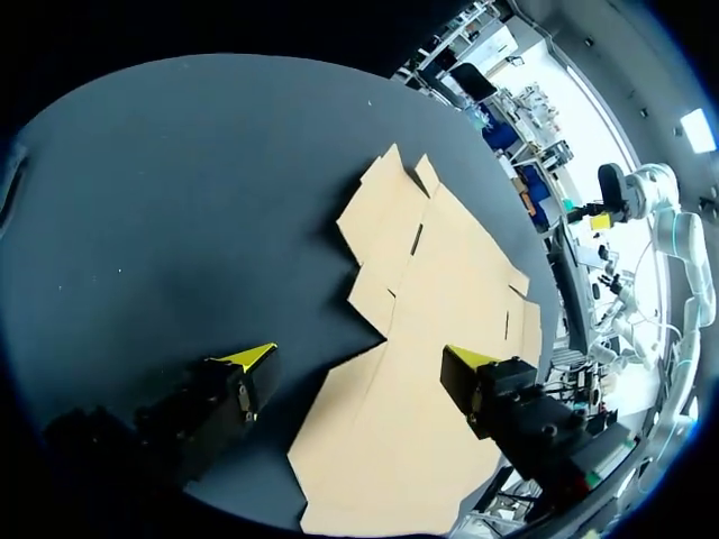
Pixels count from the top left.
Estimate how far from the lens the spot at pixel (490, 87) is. Roughly 95.9 centimetres
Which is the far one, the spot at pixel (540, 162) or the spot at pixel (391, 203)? The spot at pixel (540, 162)
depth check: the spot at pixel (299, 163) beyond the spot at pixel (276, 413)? Yes
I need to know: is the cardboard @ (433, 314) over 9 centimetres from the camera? Yes
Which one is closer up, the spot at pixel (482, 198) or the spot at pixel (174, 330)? The spot at pixel (174, 330)
